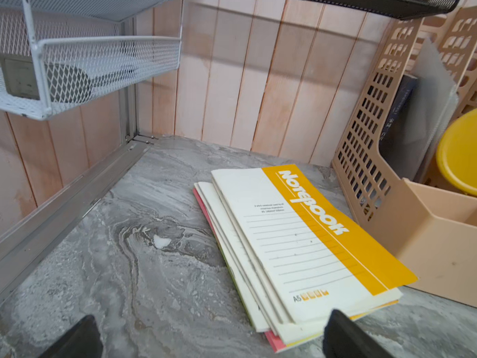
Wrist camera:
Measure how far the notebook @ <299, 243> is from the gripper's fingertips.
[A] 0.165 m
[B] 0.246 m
[A]

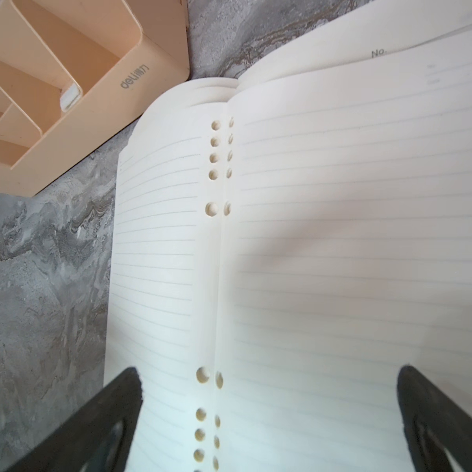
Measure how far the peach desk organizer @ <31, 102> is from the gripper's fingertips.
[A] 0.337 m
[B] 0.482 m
[A]

